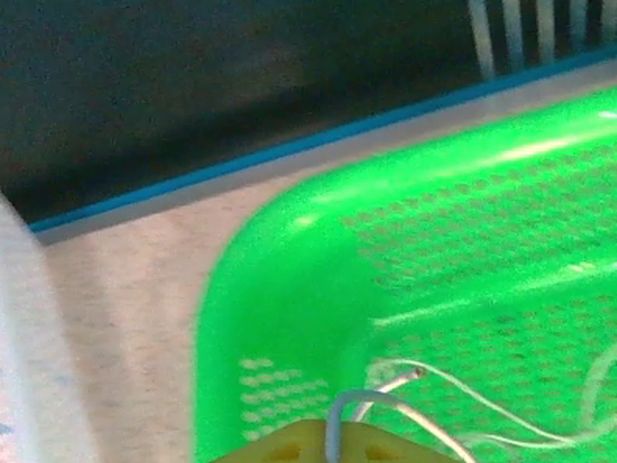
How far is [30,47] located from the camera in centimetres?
33.5

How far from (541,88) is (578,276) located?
137 millimetres

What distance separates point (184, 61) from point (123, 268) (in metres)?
0.142

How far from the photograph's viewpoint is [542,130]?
0.236 metres

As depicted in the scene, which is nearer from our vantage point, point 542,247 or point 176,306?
point 542,247

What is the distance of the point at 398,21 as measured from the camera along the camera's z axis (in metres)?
0.341

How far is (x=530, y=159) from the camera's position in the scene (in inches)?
9.55

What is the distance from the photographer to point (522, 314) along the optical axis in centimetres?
29.7

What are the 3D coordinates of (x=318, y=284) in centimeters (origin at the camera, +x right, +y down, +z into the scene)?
(0.5, 2.4, 28.2)

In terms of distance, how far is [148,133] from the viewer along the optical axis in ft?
1.322

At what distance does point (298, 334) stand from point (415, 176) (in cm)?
8.8

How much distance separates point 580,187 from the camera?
0.257 meters

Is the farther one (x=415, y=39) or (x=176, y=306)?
(x=176, y=306)

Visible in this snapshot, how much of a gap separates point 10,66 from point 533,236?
11.64 inches

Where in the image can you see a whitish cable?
[363,398]

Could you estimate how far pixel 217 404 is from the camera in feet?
0.778

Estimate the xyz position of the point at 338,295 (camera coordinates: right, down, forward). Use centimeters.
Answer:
(1.5, 3.0, 29.2)

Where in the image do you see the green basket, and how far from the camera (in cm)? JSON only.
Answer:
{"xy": [295, 240], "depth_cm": 26.4}
